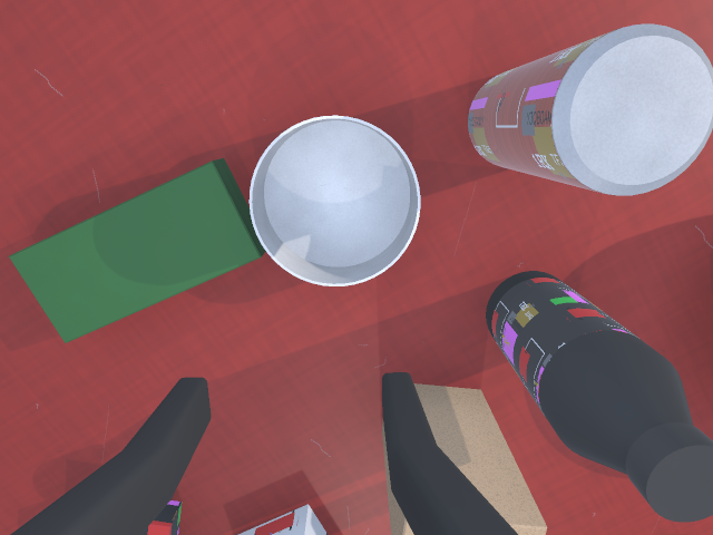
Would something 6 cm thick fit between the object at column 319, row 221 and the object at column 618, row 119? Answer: no
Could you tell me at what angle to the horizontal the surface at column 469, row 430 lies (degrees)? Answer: 90
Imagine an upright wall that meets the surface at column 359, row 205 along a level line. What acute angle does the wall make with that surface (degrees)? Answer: 90
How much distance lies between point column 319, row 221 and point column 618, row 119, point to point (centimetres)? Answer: 18
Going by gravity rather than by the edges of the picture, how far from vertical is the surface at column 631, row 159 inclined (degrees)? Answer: 90
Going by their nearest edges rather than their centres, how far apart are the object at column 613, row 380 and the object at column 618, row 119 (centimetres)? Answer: 6
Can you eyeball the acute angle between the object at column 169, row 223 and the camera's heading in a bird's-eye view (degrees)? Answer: 67
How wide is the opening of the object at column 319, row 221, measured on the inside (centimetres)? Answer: 9
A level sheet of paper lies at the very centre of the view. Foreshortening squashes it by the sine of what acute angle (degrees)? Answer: 74
